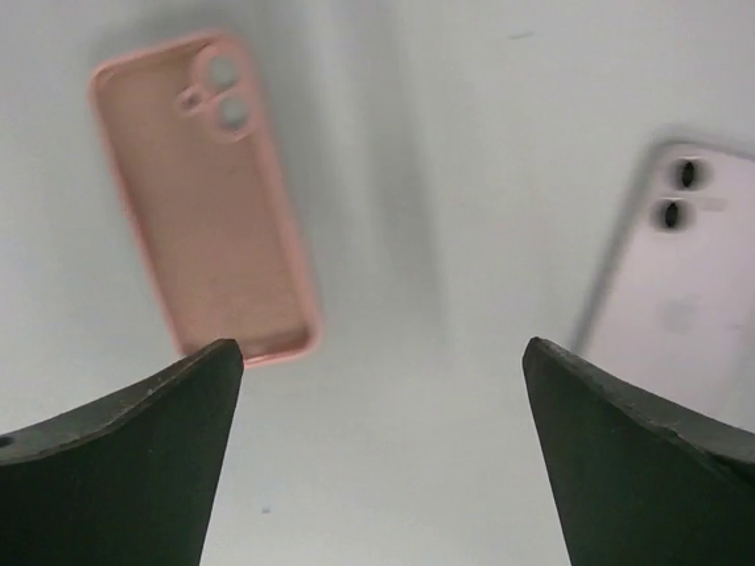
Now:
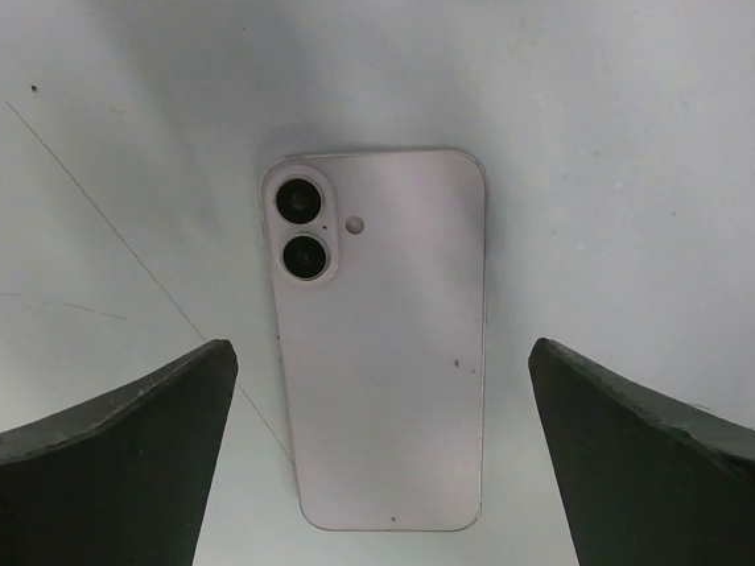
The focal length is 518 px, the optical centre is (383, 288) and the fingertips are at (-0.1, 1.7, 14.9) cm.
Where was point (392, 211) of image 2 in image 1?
[750, 202]
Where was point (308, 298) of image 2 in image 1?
[652, 247]
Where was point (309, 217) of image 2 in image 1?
[688, 188]
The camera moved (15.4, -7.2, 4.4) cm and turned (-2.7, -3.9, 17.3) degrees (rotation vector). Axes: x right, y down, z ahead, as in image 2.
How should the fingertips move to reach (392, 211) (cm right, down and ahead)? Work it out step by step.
In image 1: (750, 202)
Lens distortion: small
Without the rotation = (750, 202) rotated by (2.7, 3.9, -17.3) degrees = (761, 54)
Shift in x = 761 - 392 = 369 px
Pixels from centre = 761 - 383 = 378 px
Depth = (focal length * move right - pixels from centre * move ahead) / shift = (518 * 15.4 - 378 * 4.4) / 369 = (7977.2 - 1663.2) / 369 = 6314 / 369 = 17.1 cm
Right of the camera = (x - centre x) * depth / focal length = (392 - 383) * 17.1 / 518 = 0.3 cm
Down from the camera = (y - centre y) * depth / focal length = (211 - 288) * 17.1 / 518 = -2.5 cm
Offset = (right, down, depth) - fingertips = (0.3, -2.5, 17.1) - (-0.1, 1.7, 14.9) = (0.4, -4.2, 2.2) cm
Would the fingertips close on that exact spot? no
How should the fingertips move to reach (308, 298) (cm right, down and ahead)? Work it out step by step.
In image 1: (652, 247)
Lens distortion: small
Without the rotation = (652, 247) rotated by (2.7, 3.9, -17.3) degrees = (671, 133)
Shift in x = 671 - 308 = 363 px
Pixels from centre = 671 - 383 = 288 px
Depth = (focal length * move right - pixels from centre * move ahead) / shift = (518 * 15.4 - 288 * 4.4) / 363 = (7977.2 - 1267.2) / 363 = 6710 / 363 = 18.5 cm
Right of the camera = (x - centre x) * depth / focal length = (308 - 383) * 18.5 / 518 = -2.7 cm
Down from the camera = (y - centre y) * depth / focal length = (298 - 288) * 18.5 / 518 = 0.4 cm
Offset = (right, down, depth) - fingertips = (-2.7, 0.4, 18.5) - (-0.1, 1.7, 14.9) = (-2.6, -1.3, 3.6) cm
Would the fingertips close on that exact spot? no
